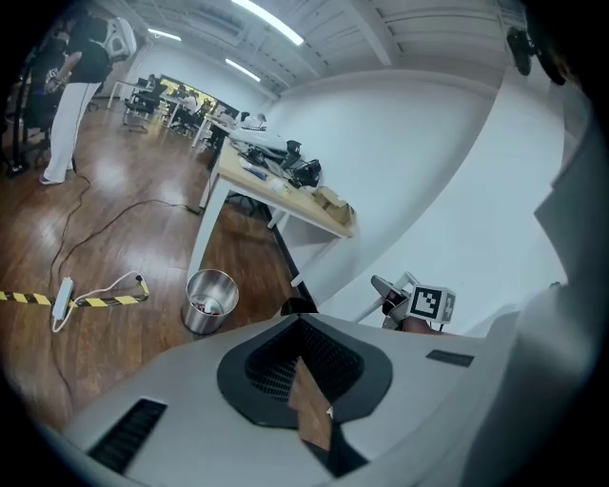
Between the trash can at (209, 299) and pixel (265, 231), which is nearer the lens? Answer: trash can at (209, 299)
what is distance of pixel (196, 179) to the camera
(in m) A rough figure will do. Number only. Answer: 1.61
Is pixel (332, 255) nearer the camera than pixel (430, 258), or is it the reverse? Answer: pixel (430, 258)
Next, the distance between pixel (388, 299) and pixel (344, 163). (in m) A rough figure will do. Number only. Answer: 1.39
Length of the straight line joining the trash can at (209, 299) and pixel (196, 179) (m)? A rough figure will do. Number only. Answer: 1.70
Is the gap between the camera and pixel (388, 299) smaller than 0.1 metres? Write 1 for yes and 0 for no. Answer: 0
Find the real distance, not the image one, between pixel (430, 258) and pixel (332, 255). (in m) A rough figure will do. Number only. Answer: 0.75
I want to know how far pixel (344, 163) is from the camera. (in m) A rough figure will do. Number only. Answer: 1.31
